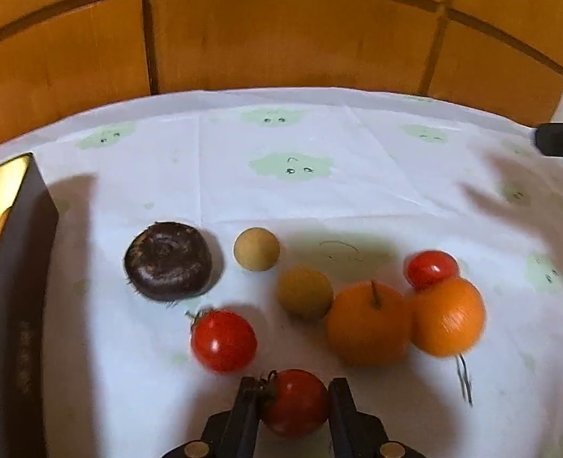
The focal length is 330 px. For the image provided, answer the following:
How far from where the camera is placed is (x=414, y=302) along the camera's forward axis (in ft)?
0.485

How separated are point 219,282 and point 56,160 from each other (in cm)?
23.3

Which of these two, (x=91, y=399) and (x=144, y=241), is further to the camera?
(x=144, y=241)

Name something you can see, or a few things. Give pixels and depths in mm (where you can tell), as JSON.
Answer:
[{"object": "small tomato", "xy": [430, 268], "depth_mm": 171}, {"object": "dark ridged fruit", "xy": [167, 259], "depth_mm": 153}, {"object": "red tomato", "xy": [223, 341], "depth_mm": 126}, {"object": "gold-lined dark box", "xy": [10, 355]}]

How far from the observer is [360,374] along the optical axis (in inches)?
5.45

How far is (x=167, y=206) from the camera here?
0.216m

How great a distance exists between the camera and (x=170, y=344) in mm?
142

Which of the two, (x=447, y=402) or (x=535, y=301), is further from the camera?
(x=535, y=301)

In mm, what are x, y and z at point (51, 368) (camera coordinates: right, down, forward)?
(-117, 62, 123)

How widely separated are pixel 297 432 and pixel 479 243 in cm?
20.3

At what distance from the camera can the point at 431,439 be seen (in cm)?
11.5

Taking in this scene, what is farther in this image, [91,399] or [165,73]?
[165,73]

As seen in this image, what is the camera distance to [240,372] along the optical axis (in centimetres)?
13.6

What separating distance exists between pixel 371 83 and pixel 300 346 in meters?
0.425

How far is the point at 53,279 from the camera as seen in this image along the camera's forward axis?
0.163 meters

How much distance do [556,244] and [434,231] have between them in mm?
158

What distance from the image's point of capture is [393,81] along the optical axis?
447mm

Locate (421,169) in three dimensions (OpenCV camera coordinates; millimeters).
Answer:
(130, -61, 289)
